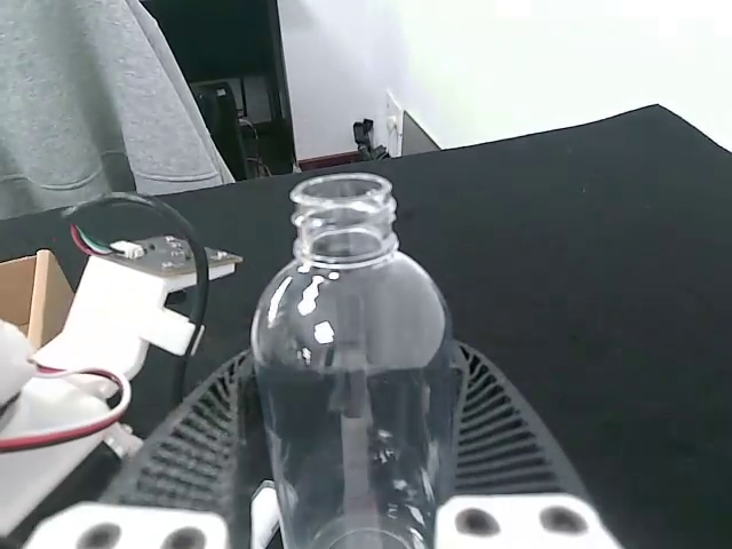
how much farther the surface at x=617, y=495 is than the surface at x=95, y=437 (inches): 3.5
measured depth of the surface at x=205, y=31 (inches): 46.0
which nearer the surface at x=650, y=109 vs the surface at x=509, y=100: surface at x=650, y=109
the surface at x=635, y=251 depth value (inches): 13.8
